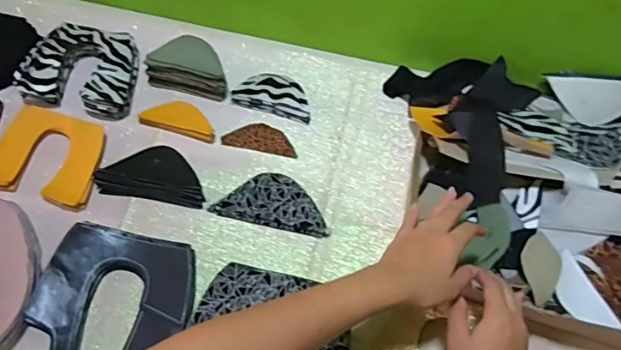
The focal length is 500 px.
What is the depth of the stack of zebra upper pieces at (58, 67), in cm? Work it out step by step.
Opposite edges: (19, 64), (134, 91)
True size ≈ 17.4 cm
Size in pixels = √((134 - 19)² + (91 - 64)²) = 118 px
Depth = focal length × true size / size in pixels = 500 × 17.4 / 118 = 73.7 cm
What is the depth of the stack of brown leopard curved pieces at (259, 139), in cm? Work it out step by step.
Opposite edges: (221, 137), (296, 151)
True size ≈ 10.9 cm
Size in pixels = √((296 - 221)² + (151 - 137)²) = 76 px
Depth = focal length × true size / size in pixels = 500 × 10.9 / 76 = 71.7 cm
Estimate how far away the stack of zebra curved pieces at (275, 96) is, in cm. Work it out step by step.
Opposite edges: (231, 91), (310, 112)
True size ≈ 12.0 cm
Size in pixels = √((310 - 231)² + (112 - 91)²) = 82 px
Depth = focal length × true size / size in pixels = 500 × 12.0 / 82 = 73.2 cm
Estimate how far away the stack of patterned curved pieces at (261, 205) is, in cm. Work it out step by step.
Opposite edges: (210, 206), (329, 233)
True size ≈ 16.4 cm
Size in pixels = √((329 - 210)² + (233 - 206)²) = 122 px
Depth = focal length × true size / size in pixels = 500 × 16.4 / 122 = 67.2 cm
